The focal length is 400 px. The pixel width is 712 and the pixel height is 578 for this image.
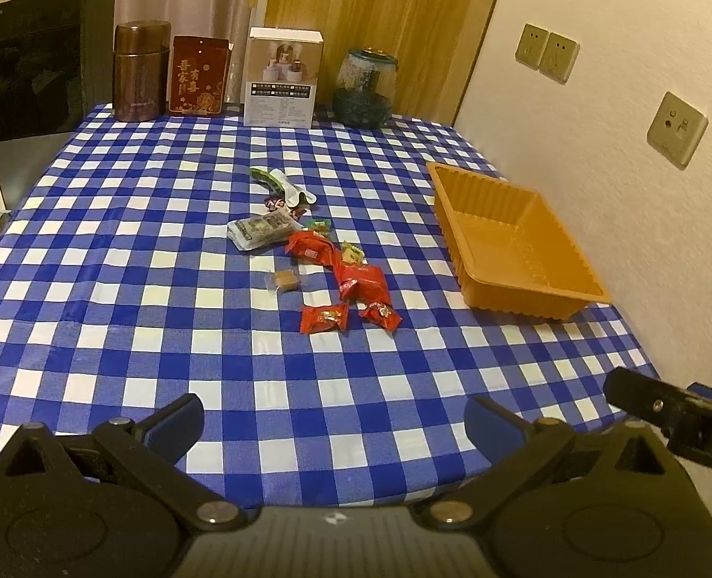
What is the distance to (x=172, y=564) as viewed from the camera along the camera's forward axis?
1.67 inches

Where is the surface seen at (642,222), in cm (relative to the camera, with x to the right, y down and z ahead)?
(43.2, -10.2, 47.9)

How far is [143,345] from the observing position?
312 mm

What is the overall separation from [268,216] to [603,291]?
0.426 metres

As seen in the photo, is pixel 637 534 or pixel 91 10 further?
pixel 91 10

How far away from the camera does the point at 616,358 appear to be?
1.458 feet

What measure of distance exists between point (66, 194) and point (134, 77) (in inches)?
11.49

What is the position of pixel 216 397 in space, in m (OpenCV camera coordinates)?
(-0.111, 0.087, 0.297)

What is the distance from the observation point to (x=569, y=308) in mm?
443

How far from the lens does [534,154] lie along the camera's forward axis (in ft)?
2.288

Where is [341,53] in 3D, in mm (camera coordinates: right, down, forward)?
(-24, -512, 759)

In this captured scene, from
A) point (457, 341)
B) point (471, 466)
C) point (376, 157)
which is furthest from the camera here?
point (376, 157)

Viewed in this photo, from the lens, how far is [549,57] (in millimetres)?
610

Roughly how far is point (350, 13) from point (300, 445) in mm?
813

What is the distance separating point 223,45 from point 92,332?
0.565 m

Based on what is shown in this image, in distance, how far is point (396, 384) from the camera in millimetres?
349

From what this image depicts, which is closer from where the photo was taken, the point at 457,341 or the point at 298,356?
the point at 298,356

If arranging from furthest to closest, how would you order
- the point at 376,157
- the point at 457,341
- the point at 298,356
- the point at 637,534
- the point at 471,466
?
the point at 376,157, the point at 457,341, the point at 298,356, the point at 471,466, the point at 637,534

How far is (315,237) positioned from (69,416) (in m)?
0.308

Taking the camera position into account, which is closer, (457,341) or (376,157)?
(457,341)

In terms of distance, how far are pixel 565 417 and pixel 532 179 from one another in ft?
1.675

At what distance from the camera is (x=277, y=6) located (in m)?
0.647

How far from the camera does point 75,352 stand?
0.928ft
